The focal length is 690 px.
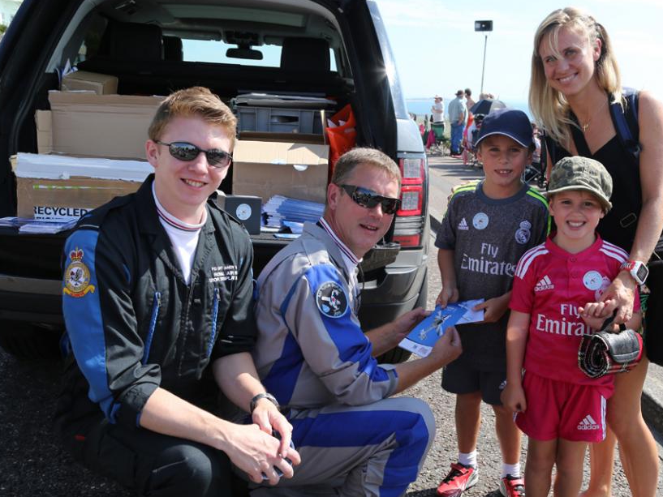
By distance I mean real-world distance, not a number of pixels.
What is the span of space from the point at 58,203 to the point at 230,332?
1.37m

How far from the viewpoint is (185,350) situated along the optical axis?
2.25m

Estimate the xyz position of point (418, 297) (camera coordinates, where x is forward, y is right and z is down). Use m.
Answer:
(3.43, 0.44, 0.25)

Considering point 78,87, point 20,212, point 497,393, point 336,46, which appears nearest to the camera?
point 497,393

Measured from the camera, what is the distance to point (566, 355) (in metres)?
2.35

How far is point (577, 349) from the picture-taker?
92.1 inches

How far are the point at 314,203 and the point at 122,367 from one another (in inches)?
66.1

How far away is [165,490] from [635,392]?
165 centimetres

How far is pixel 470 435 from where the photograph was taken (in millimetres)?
2874

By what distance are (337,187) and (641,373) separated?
130cm

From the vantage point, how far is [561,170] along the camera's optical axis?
231cm

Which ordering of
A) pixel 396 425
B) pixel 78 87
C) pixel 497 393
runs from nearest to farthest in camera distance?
pixel 396 425, pixel 497 393, pixel 78 87

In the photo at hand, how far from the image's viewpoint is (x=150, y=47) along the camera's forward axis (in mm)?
5141

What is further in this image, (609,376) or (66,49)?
(66,49)

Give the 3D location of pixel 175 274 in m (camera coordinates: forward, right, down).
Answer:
(2.19, -0.48, 0.08)

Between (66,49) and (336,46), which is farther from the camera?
(336,46)

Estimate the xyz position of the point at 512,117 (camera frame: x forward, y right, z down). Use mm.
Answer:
(2632, 701, -509)

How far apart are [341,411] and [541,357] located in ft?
2.42

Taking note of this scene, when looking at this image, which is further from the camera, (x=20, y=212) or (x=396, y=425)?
(x=20, y=212)

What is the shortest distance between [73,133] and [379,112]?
4.99ft

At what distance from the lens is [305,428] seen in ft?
7.46

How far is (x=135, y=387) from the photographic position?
2.02 metres

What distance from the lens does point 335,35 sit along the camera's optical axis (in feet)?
16.0
